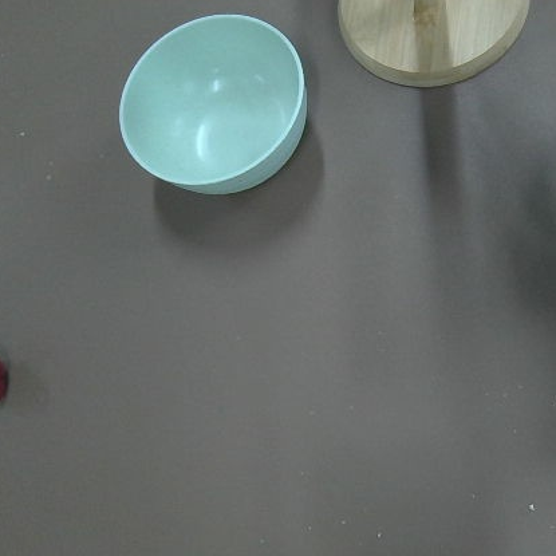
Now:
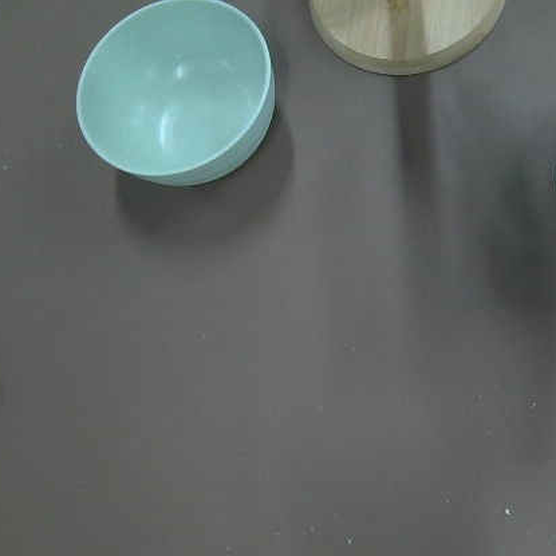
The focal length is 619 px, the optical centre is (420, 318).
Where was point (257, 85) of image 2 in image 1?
[290, 98]
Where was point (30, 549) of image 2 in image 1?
[73, 541]
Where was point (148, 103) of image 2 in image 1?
[185, 116]
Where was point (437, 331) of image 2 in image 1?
[462, 333]
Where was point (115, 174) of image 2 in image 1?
[155, 183]
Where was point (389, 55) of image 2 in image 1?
[415, 68]
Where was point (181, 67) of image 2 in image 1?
[217, 82]
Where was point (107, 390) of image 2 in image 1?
[147, 389]
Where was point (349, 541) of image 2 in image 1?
[378, 535]
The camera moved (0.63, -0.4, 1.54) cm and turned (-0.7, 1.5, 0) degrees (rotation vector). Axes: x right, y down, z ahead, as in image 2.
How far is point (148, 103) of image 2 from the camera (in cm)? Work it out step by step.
In image 1: (185, 116)
Lens distortion: small
Without the rotation = (185, 116) rotated by (0.7, -1.5, 0) degrees = (165, 105)
Disparity in x = 165 - 148 = 17 px
Pixels from centre = 165 - 420 = -255 px
Depth = (focal length · move right - pixels from centre · move ahead) / disparity = (619 · 0.63 - (-255) · 1.54) / 17 = (389.97 - (-392.7)) / 17 = 782.67 / 17 = 46.0 cm
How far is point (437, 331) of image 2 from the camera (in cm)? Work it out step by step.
In image 1: (462, 333)
Lens distortion: small
Without the rotation = (462, 333) rotated by (0.7, -1.5, 0) degrees = (446, 325)
Disparity in x = 446 - 437 = 9 px, too small to triangulate
Depth ≈ 40.1 cm
